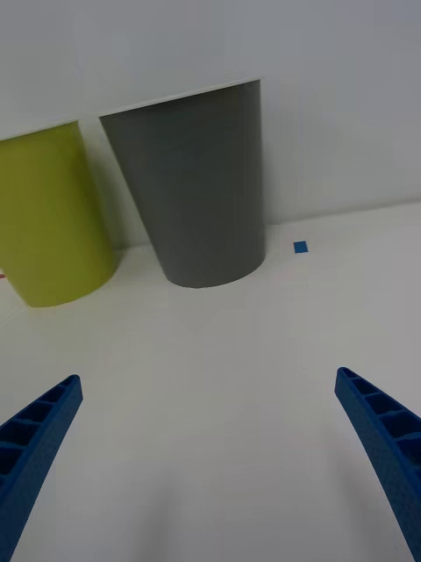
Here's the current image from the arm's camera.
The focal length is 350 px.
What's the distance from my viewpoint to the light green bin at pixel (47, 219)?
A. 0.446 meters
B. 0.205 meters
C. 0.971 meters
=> A
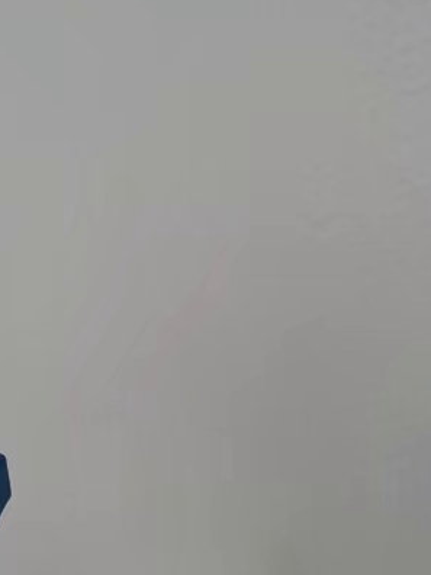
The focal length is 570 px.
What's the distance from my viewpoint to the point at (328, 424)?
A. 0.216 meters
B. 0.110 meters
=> A
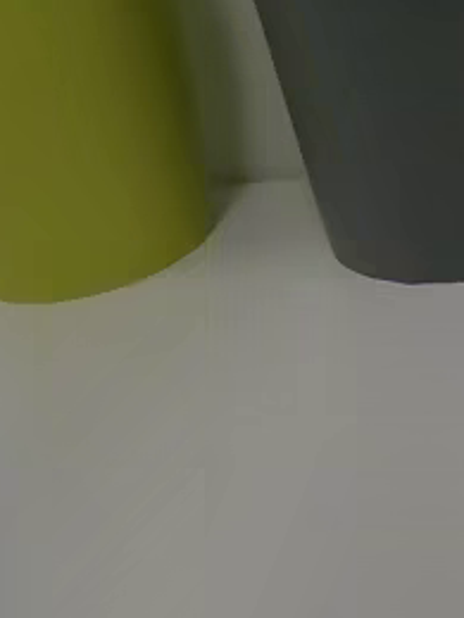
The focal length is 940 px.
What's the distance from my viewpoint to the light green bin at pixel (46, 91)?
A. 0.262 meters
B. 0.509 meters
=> B
